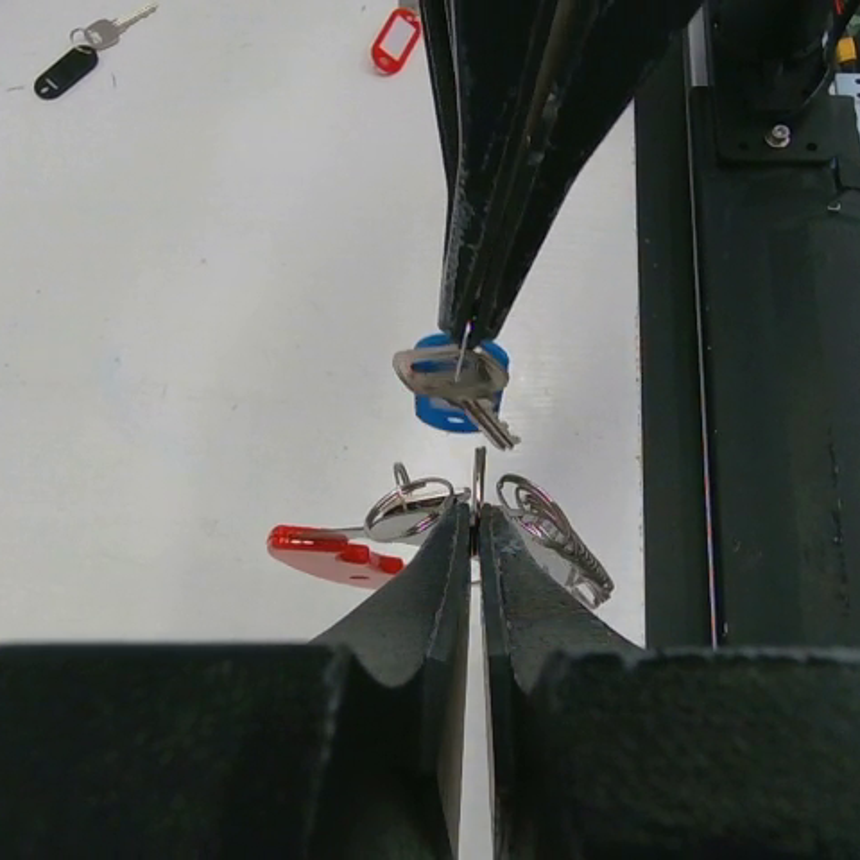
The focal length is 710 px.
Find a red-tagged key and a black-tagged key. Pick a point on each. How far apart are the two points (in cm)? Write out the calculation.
Red-tagged key: at (400, 34), depth ≈ 45.8 cm
Black-tagged key: at (67, 72), depth ≈ 46.4 cm
Offset across the image ≈ 22.4 cm
Depth offset = 46.4 - 45.8 = 0.6 cm
Total distance = √(offset across the image² + depth offset²) = √(22.4² + 0.6²) = 22.4 cm
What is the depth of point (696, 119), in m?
0.432
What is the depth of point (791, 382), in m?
0.375
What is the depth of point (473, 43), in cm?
10.1
